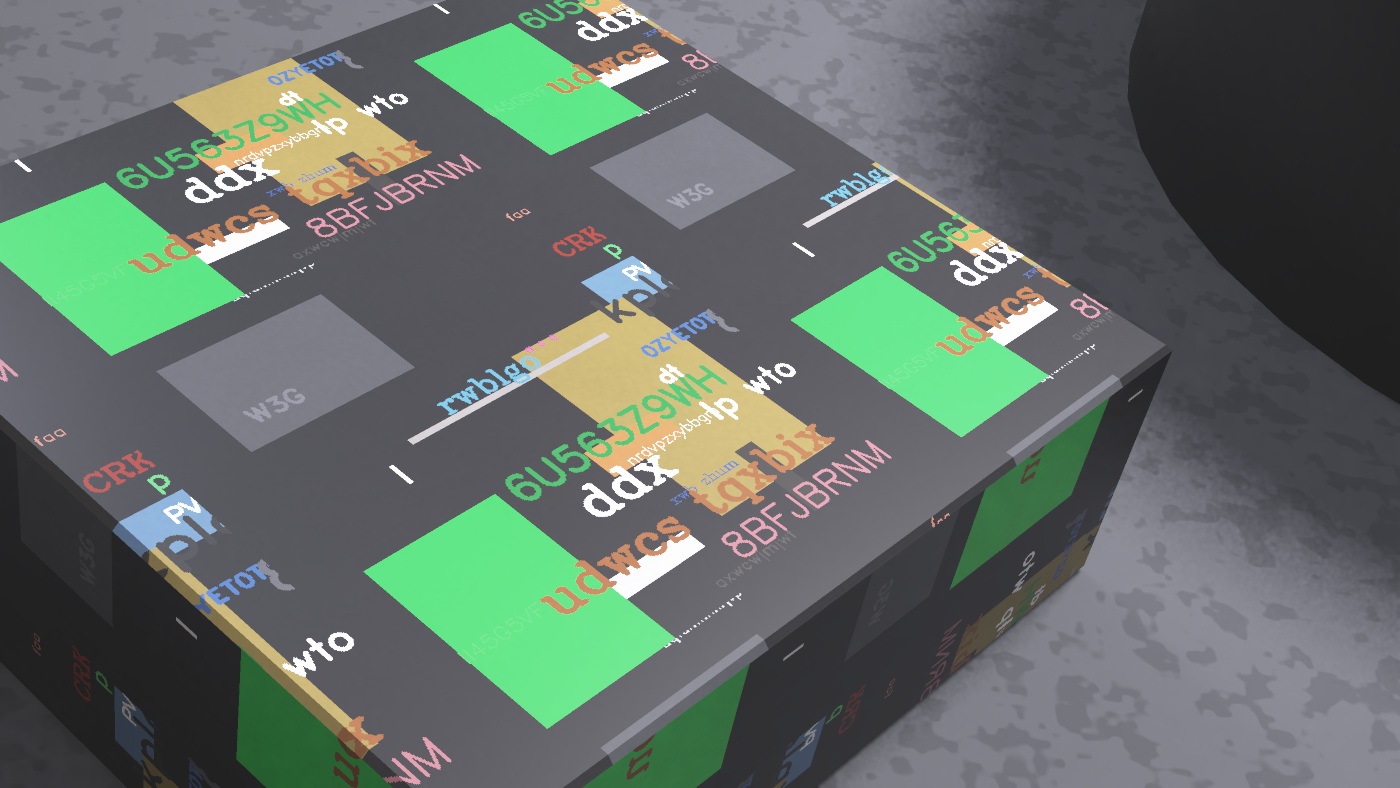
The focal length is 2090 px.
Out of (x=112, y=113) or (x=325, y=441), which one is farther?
(x=112, y=113)

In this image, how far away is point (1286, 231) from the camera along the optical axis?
1.110 feet

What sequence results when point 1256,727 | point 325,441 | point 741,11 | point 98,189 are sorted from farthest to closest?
point 741,11
point 1256,727
point 98,189
point 325,441

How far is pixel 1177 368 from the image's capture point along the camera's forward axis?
1.080 feet

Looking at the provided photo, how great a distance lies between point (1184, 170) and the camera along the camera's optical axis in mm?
360

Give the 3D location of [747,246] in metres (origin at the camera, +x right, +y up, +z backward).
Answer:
(0.006, 0.019, -0.264)

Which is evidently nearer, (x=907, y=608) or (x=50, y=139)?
(x=907, y=608)

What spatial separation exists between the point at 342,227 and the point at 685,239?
43 mm

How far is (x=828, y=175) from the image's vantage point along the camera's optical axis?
0.918ft

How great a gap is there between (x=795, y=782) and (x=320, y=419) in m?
0.070

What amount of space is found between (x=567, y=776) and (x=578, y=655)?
0.050ft

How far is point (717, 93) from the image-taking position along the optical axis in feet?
0.954

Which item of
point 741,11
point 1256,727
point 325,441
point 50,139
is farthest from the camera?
point 741,11

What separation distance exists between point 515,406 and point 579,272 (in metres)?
0.027

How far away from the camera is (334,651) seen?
0.664 feet

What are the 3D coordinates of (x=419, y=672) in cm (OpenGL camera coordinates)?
(-2.7, -2.7, -20.2)

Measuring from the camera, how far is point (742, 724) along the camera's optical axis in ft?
0.721

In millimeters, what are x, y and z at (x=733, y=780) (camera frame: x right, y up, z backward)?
(4, -42, -228)

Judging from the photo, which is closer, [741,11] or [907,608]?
[907,608]

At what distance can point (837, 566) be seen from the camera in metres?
0.223

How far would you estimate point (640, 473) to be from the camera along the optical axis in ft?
0.752

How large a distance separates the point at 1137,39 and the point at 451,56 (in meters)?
0.162

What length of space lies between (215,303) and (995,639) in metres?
0.111
